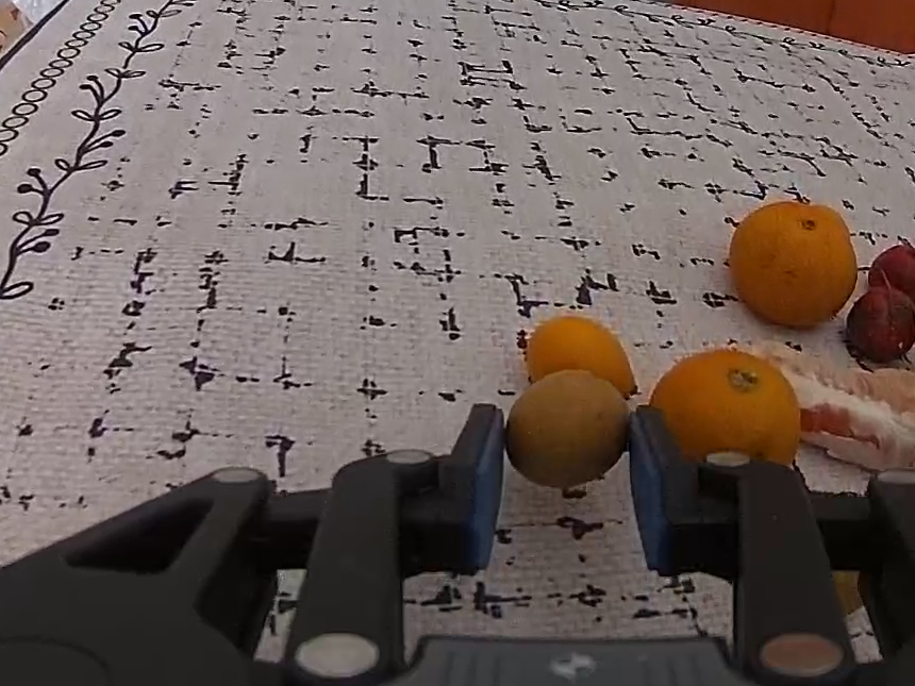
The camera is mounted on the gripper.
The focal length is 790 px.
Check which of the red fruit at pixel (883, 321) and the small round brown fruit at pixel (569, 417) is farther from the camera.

The red fruit.

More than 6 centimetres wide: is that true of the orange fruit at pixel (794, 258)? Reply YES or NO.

NO.

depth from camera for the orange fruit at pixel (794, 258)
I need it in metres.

0.241 metres.

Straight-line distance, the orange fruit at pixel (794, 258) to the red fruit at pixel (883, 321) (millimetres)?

39 millimetres.

